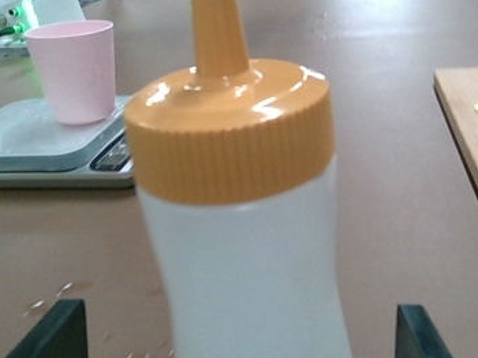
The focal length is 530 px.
[request] If you set aside whichever of the cup at (73, 53) and the bottle at (230, 135) is farther from the camera, is the cup at (73, 53) what remains?
[reply] no
[request] Where would the scale at (18, 146) land, top or bottom, once the image is given a quarter-turn counterclockwise?
[reply] bottom
[request] Quick one: tapping the bottle at (230, 135) to move it nearer the cup at (73, 53). left or right side, as seen in the image?
[reply] right
[request] If this were one lens of a stereo pair, which would show the larger disparity between left and right images: the cup at (73, 53) or the bottle at (230, 135)?
[reply] the bottle
[request] To tow the cup at (73, 53) further from the centre of the photo, which side of it should the rope be tied to, right or left?
[reply] left
[request] If your eyes travel down the frame, which of the bottle at (230, 135) or the cup at (73, 53) is the final one they meet?
[reply] the bottle
